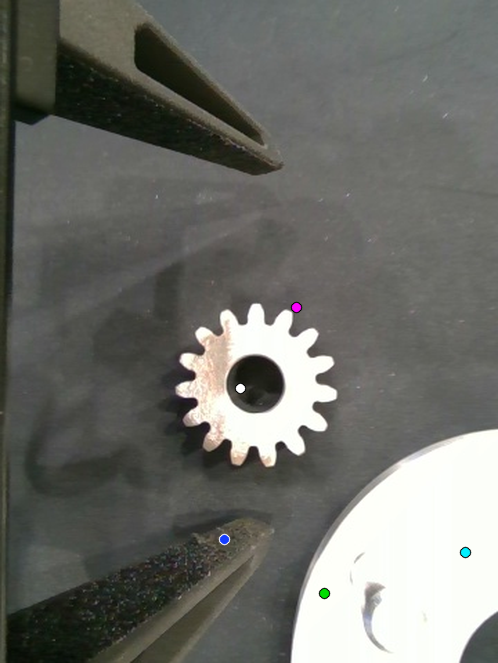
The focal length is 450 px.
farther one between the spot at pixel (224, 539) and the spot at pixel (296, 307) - The spot at pixel (296, 307).
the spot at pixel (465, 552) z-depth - 0.13 metres.
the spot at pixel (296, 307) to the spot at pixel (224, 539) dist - 0.07 metres.
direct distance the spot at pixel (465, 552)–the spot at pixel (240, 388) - 0.08 metres.
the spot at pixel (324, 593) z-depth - 0.13 metres.
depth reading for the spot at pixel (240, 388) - 0.14 metres.
